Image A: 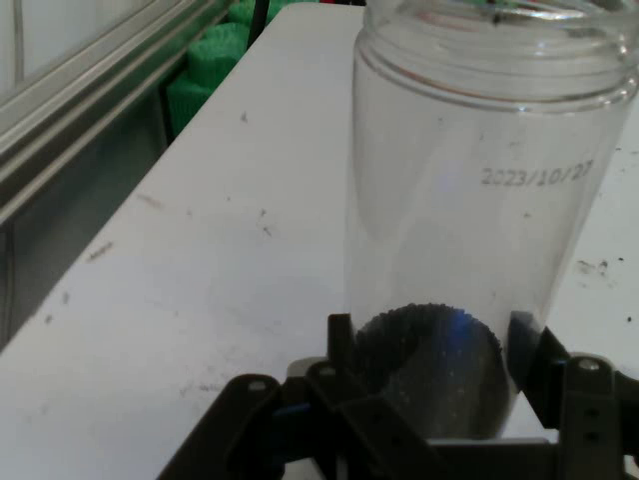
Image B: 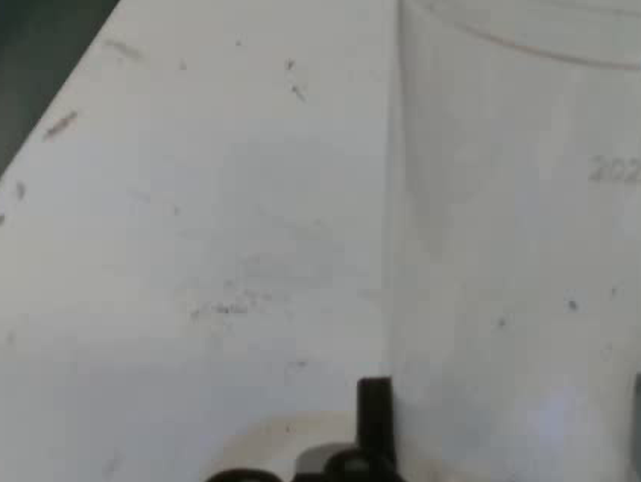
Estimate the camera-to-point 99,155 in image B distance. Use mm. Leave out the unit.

369

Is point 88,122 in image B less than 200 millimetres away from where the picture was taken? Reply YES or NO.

NO.

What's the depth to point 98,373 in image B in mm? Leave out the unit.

296

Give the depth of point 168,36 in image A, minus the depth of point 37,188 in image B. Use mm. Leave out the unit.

367

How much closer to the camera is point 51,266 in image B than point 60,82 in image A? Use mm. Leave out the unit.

243

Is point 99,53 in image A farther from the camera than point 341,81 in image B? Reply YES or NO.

YES.

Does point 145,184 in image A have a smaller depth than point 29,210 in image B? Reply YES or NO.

NO.

